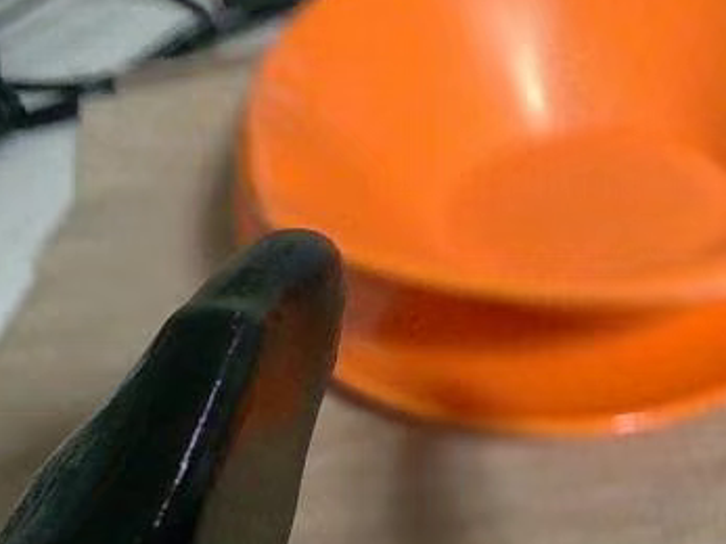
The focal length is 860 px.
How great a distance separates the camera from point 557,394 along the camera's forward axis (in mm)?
194

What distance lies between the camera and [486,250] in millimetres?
242

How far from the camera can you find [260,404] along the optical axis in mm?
76

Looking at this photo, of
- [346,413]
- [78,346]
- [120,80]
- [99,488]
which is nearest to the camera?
[99,488]

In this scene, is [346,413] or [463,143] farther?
[463,143]

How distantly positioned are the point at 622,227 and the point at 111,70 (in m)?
0.268

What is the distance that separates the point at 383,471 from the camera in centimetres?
19.4

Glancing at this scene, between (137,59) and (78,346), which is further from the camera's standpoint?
(137,59)

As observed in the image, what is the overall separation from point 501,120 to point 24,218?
17.6cm

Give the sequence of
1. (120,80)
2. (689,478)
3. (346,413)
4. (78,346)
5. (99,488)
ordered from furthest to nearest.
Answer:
(120,80), (78,346), (346,413), (689,478), (99,488)

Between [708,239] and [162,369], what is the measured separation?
0.197 metres

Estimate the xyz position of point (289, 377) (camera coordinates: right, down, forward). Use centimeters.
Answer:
(-0.7, 1.0, 8.6)

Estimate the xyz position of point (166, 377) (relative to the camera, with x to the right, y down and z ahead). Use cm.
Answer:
(-1.6, 0.9, 7.3)

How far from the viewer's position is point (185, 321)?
80 millimetres

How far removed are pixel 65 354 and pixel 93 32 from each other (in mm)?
251

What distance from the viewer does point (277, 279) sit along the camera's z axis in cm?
8.8

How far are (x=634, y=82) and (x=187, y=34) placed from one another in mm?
236

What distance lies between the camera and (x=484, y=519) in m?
0.180

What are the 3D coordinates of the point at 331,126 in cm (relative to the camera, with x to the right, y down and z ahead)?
(-0.8, -4.1, 23.9)

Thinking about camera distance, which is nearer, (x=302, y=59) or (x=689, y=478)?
(x=689, y=478)

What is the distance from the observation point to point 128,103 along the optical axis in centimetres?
35.3

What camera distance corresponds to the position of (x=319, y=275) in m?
0.097
